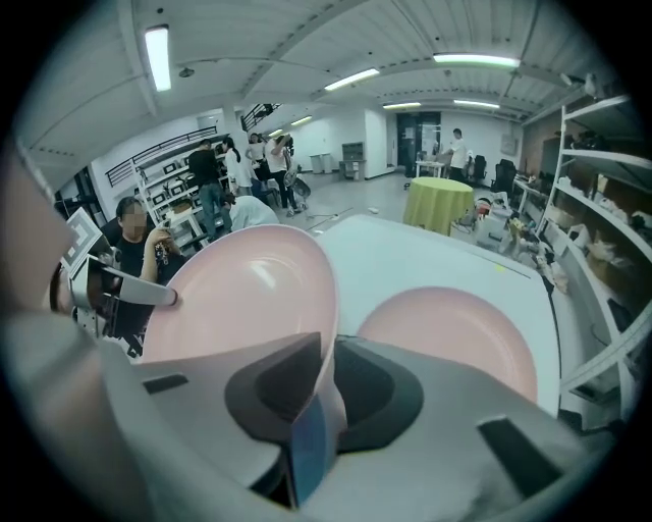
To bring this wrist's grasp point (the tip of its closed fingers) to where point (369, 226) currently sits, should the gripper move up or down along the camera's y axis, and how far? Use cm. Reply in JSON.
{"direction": "up", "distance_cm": 14.9}

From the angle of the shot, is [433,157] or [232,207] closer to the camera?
[232,207]

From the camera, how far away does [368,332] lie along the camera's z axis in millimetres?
182

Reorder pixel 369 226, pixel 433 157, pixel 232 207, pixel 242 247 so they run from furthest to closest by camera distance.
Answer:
pixel 433 157, pixel 232 207, pixel 369 226, pixel 242 247

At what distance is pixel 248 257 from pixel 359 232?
33.1 centimetres

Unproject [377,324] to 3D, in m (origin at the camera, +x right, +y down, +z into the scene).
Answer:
(0.069, 0.090, 0.190)

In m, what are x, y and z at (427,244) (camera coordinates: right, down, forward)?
(0.261, -0.034, 0.352)

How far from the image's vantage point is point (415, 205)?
1302 millimetres

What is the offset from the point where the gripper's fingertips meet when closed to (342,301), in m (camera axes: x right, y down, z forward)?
(0.036, 0.023, 0.154)

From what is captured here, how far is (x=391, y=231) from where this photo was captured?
0.422 m

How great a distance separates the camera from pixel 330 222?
8.128 feet

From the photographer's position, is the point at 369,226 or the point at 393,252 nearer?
the point at 393,252

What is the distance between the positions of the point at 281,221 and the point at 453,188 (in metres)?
2.636

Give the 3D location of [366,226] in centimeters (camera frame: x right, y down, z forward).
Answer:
(12.6, -9.6, 46.7)

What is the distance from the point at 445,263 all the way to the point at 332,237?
299mm

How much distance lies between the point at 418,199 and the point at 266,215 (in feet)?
5.732

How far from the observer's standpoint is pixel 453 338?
16.7 centimetres

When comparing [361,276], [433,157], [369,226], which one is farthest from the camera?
[433,157]

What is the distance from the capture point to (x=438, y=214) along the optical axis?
1138 mm

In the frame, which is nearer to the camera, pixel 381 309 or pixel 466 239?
pixel 381 309

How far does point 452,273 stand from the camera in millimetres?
262

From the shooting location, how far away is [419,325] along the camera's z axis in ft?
0.639

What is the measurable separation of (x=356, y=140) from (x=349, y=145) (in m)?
0.298

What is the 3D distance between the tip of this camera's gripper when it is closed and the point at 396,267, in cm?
25.4

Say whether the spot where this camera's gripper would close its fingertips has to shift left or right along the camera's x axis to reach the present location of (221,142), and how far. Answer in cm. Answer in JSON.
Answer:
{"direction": "left", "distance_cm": 223.4}

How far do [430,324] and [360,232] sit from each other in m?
0.307

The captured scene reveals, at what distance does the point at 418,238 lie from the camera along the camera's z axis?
379 mm
